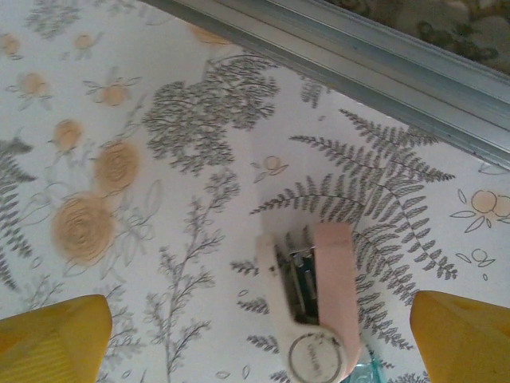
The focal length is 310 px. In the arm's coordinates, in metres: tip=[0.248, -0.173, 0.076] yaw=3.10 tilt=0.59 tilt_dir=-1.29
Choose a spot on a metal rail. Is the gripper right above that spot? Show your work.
Metal rail: at (358, 60)
Spot straight below the gripper: (278, 287)
Error right in the picture: about 0.040 m
Error up in the picture: about 0.107 m
Picture right, in the arm's axes = (cos(yaw), sin(yaw)) = (cos(3.10), sin(3.10)) = (-0.999, 0.042)
Picture up, in the arm's axes = (-sin(yaw), cos(yaw)) = (-0.042, -0.999)
Move = error right * picture right + error up * picture up = 0.040 * (-0.999, 0.042) + 0.107 * (-0.042, -0.999) = (-0.044, -0.105) m
Target = tip + move = (0.248, -0.173) + (-0.044, -0.105) = (0.204, -0.278) m
Length of the move = sqrt((-0.044)^2 + (-0.105)^2) = 0.114 m
Lined up (within 0.02 m)? 0.114 >= 0.02, so no
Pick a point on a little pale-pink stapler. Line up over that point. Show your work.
Little pale-pink stapler: at (319, 296)
Spot straight below the gripper: (278, 287)
Error right in the picture: about 0.016 m
Error up in the picture: about -0.004 m
Picture right, in the arm's axes = (cos(yaw), sin(yaw)) = (cos(3.10), sin(3.10)) = (-0.999, 0.042)
Picture up, in the arm's axes = (-sin(yaw), cos(yaw)) = (-0.042, -0.999)
Move = error right * picture right + error up * picture up = 0.016 * (-0.999, 0.042) + (-0.004) * (-0.042, -0.999) = (-0.016, 0.005) m
Target = tip + move = (0.248, -0.173) + (-0.016, 0.005) = (0.232, -0.168) m
Length of the move = sqrt((-0.016)^2 + 0.005^2) = 0.017 m
Lined up to begin with (within 0.02 m)? 0.017 < 0.02, so yes
